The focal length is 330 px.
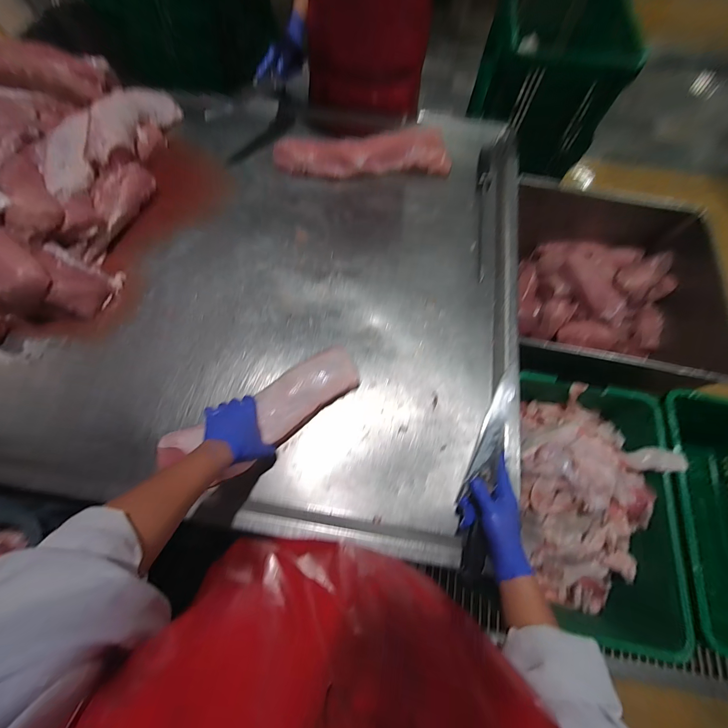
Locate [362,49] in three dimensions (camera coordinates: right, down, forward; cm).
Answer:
(-0.5, -85.2, 88.4)

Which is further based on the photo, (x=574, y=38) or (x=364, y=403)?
(x=574, y=38)

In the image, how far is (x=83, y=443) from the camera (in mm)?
665

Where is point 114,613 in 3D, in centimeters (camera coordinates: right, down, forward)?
(-19.1, 19.1, 25.1)

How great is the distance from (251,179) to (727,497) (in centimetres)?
161.7

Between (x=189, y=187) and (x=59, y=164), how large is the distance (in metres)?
0.279

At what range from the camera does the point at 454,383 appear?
0.690m

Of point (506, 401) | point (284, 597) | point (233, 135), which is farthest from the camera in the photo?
point (233, 135)

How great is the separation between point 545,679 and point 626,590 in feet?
1.878

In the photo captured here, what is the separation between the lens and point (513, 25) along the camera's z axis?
2.946 ft

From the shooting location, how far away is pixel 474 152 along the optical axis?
3.042 ft

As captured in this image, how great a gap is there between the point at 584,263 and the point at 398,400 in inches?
41.27

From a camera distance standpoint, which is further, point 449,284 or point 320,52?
point 320,52

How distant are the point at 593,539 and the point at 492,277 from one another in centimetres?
62.4

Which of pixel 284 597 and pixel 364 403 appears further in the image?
pixel 364 403

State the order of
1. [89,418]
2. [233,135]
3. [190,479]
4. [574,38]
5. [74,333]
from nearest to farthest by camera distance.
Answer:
1. [190,479]
2. [89,418]
3. [74,333]
4. [233,135]
5. [574,38]

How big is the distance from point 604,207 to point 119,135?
1.639 meters

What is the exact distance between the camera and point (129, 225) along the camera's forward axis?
0.841 m

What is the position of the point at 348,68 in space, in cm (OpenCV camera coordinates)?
(-4.3, -83.9, 92.9)

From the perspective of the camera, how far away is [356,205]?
88.8 centimetres

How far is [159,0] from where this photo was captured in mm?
855

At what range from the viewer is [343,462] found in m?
0.641

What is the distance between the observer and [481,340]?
2.376 feet
